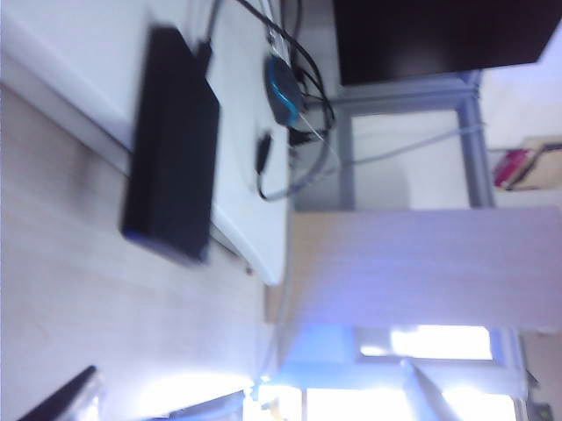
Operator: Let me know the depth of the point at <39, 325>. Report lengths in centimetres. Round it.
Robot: ~21cm
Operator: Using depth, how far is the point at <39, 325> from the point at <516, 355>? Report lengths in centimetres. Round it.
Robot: ~73cm
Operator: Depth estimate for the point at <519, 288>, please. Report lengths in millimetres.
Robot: ~633mm
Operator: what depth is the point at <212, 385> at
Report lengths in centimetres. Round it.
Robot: ~45cm
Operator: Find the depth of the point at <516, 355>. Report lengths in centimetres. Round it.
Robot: ~69cm
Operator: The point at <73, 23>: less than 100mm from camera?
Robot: No
